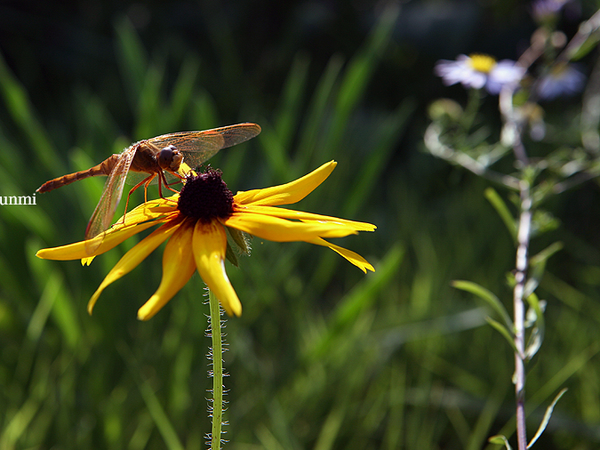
Query: Please estimate the real-world length of the yellow flower @ (208, 233), taking its longest visible dimension.
Result: 2.7 inches
Query: Give the 3D distance separating the yellow flower @ (208, 233) and the yellow petal @ (306, 217).
Result: 0.9 inches
Query: What does the purple aster flower @ (479, 72) measure lengthwise?
Result: 1.2 inches
Query: I want to know how far the orange dragonfly @ (151, 165) is from the purple aster flower @ (479, 72).
Result: 5.8 inches
